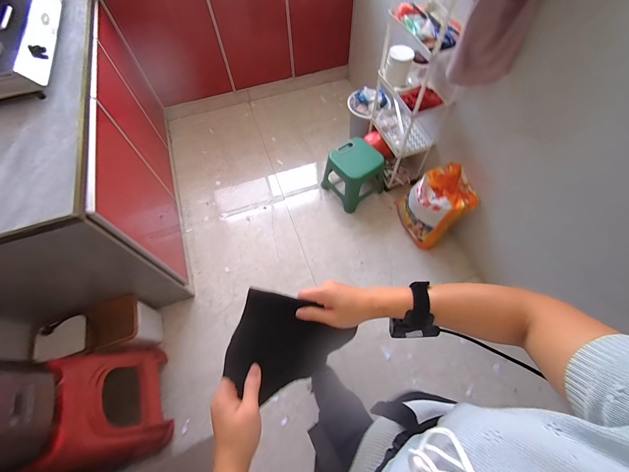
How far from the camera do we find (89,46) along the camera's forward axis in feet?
3.33

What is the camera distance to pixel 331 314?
39.1 centimetres

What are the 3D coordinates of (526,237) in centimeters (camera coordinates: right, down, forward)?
(68.2, 0.5, 89.8)

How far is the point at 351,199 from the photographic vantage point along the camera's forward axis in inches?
60.85

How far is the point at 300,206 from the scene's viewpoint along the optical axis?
1600 mm

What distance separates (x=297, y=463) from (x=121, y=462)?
2.044 feet

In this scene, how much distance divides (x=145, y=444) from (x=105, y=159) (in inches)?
48.87

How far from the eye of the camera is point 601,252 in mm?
676

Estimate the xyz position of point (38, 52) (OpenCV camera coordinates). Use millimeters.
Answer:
(-848, -562, 857)

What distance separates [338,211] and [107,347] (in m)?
1.18

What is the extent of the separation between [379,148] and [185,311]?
1.28m

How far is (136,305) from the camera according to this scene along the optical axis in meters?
1.14

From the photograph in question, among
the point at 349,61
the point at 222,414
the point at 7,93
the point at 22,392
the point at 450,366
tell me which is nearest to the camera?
the point at 222,414

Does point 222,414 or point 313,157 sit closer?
point 222,414

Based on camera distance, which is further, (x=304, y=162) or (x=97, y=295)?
(x=304, y=162)

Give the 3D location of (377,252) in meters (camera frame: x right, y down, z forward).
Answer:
(0.334, 0.085, 1.481)

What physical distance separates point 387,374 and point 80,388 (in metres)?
1.08

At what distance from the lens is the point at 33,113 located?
841 mm

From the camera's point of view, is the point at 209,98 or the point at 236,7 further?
the point at 209,98

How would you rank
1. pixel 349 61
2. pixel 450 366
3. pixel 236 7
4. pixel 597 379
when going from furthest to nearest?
pixel 349 61
pixel 236 7
pixel 450 366
pixel 597 379

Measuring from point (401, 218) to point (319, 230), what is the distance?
45.1 centimetres

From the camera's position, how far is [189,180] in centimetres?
167.5

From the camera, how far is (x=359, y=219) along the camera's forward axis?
5.094ft
